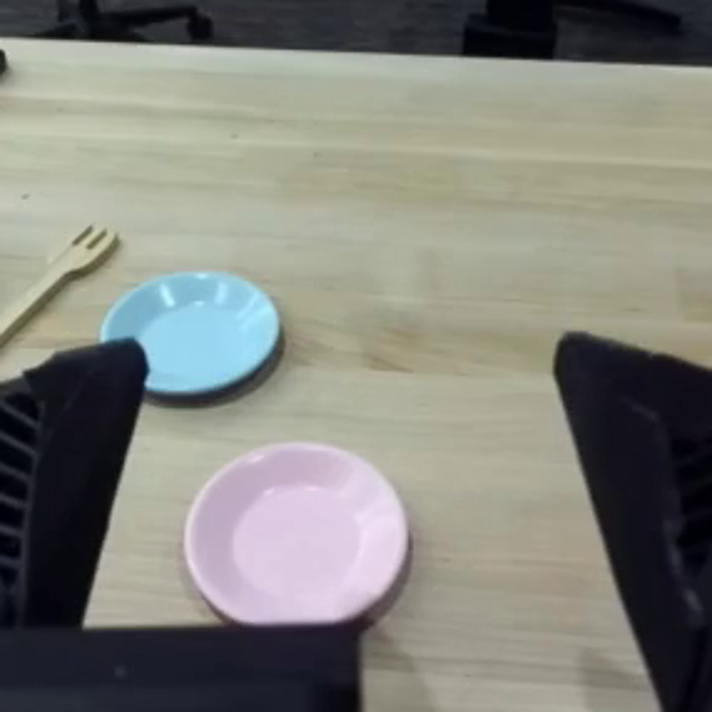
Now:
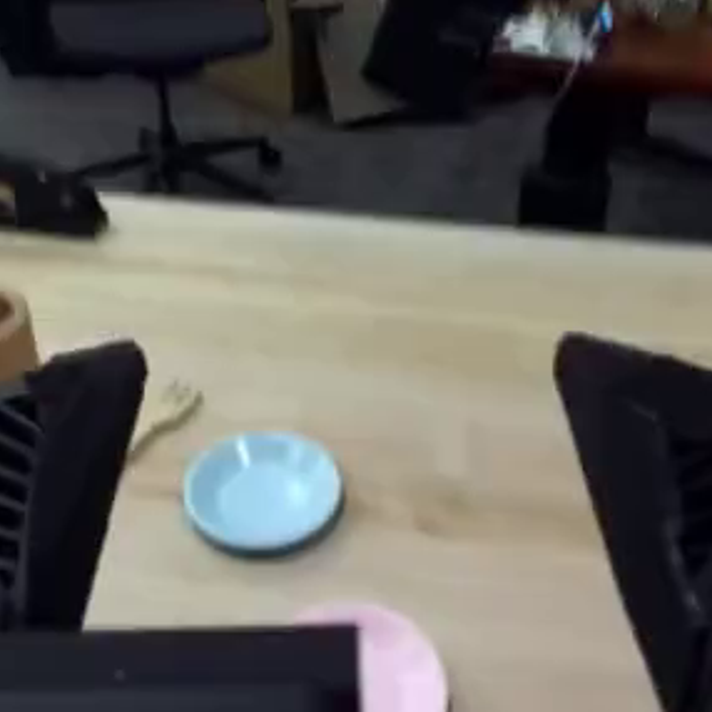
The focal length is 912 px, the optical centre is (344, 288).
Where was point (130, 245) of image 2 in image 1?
[32, 88]
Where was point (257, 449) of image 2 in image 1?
[183, 291]
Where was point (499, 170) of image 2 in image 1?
[439, 31]
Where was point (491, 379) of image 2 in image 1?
[441, 207]
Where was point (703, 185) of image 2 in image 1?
[648, 38]
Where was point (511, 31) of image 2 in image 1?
out of view
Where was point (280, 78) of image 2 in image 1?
out of view
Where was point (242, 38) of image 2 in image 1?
out of view
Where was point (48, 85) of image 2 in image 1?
out of view
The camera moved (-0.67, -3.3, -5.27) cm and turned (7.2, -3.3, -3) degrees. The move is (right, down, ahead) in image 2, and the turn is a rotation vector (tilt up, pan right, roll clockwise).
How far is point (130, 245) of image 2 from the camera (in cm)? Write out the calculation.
Same point in image 1: (32, 88)
Lens distortion: small
Corrected for the turn = (32, 88) rotated by (-7.2, 3.3, 3) degrees = (103, 194)
Parallax in y = 194 - 245 = -51 px
Pixels from centre = 194 - 288 = -94 px
Depth = (focal length * move down - pixels from centre * move ahead) / parallax = (912 * (-3.3) - (-94) * (-5.27)) / (-51) = (-3009.6 - 495.38) / (-51) = -3504.98 / (-51) = 68.7 cm
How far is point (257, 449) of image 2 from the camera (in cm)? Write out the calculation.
Same point in image 1: (183, 291)
Lens distortion: small
Corrected for the turn = (183, 291) rotated by (-7.2, 3.3, 3) degrees = (233, 399)
Parallax in y = 399 - 449 = -50 px
Pixels from centre = 399 - 288 = 111 px
Depth = (focal length * move down - pixels from centre * move ahead) / parallax = (912 * (-3.3) - 111 * (-5.27)) / (-50) = (-3009.6 - (-584.97)) / (-50) = -2424.63 / (-50) = 48.5 cm
